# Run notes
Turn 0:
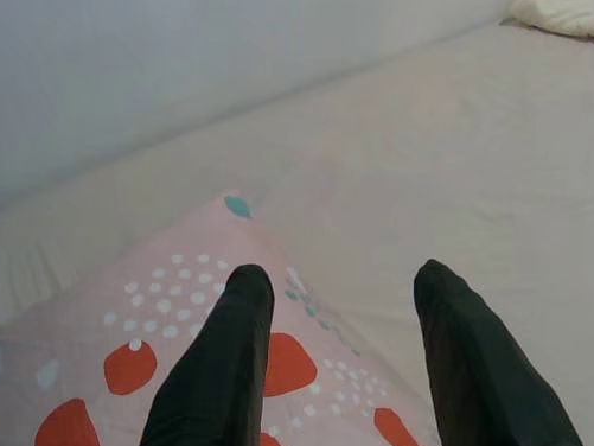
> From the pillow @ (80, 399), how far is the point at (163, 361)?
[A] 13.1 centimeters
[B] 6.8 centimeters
B
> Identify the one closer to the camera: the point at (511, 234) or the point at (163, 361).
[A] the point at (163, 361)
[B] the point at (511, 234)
A
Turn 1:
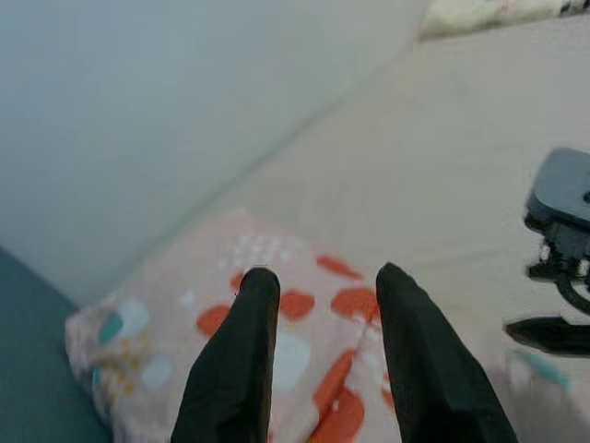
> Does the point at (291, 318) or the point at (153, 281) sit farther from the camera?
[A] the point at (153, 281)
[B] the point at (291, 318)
A
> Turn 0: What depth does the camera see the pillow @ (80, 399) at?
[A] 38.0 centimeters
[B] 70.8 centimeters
A
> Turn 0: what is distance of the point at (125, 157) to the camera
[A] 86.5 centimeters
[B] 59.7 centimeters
A
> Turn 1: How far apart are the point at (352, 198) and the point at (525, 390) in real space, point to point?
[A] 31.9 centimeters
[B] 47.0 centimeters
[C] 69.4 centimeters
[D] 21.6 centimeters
B
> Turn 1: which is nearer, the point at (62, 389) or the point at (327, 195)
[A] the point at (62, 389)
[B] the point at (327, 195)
A
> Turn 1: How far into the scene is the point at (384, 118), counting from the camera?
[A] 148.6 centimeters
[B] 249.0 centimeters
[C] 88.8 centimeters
C
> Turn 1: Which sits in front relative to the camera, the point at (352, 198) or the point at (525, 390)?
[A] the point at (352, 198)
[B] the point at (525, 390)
B
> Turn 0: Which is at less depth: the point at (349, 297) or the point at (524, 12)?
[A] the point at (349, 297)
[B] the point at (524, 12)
A
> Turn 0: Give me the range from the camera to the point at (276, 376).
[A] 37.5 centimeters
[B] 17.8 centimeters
A
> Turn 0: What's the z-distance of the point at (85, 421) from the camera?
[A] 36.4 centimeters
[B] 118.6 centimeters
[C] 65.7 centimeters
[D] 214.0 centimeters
A
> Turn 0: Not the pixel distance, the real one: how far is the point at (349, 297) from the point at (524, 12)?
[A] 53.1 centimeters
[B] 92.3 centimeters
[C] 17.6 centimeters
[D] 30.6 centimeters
B
